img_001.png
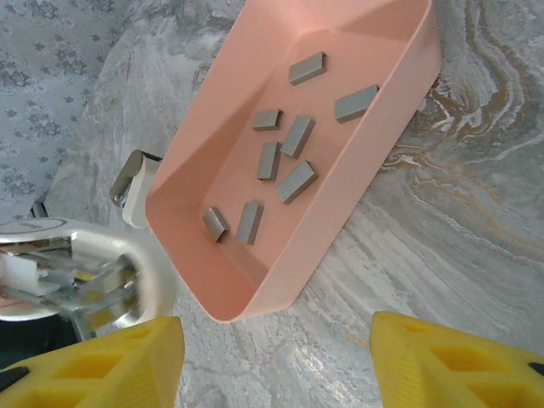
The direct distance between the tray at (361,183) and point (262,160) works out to 8cm.
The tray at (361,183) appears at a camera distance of 16cm.
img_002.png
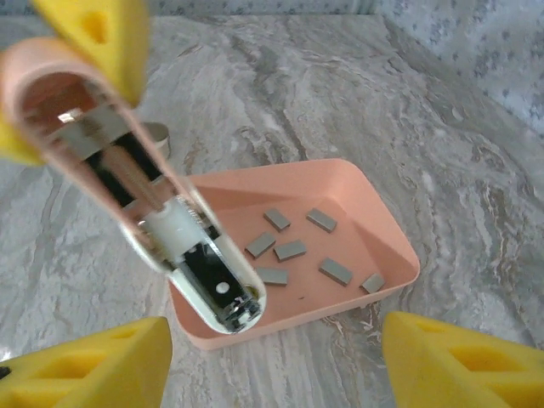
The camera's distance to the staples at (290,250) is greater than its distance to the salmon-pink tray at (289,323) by 6cm.
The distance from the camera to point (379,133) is 42cm.
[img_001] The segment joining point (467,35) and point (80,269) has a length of 19cm.
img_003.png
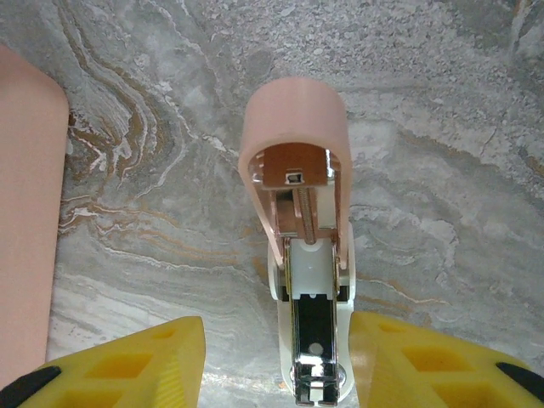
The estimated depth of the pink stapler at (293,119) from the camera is 6cm.
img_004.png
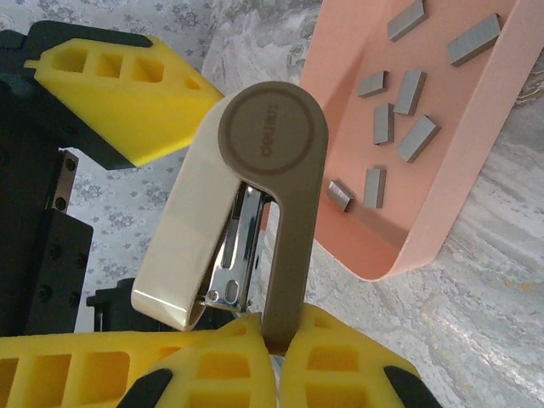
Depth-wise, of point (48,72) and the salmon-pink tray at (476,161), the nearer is point (48,72).
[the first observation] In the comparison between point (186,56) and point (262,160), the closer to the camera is point (262,160).
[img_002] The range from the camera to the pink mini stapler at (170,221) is 11cm.
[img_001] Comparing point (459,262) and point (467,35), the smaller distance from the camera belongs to point (459,262).
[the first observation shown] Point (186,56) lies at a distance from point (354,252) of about 29cm.
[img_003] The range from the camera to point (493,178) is 12cm.
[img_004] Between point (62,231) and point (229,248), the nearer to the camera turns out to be point (229,248).
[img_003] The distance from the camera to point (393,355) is 7cm.
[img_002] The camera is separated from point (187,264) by 12cm.
